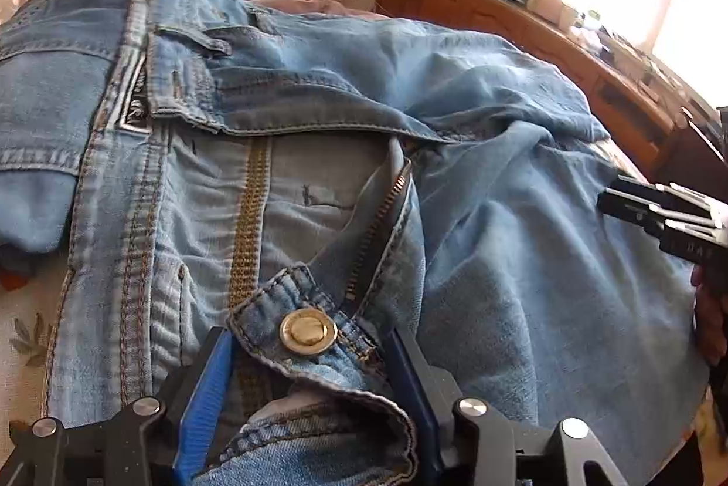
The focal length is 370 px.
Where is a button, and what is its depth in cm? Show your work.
Location: (306, 332)
Endpoints: (279, 331), (337, 331)
Size in pixels = 337 − 279 = 58 px
True size ≈ 1.8 cm
Depth = focal length × true size / size in pixels = 370 × 1.8 / 58 = 11.5 cm
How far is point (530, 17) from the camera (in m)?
1.062
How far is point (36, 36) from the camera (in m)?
0.134
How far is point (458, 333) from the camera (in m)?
0.120
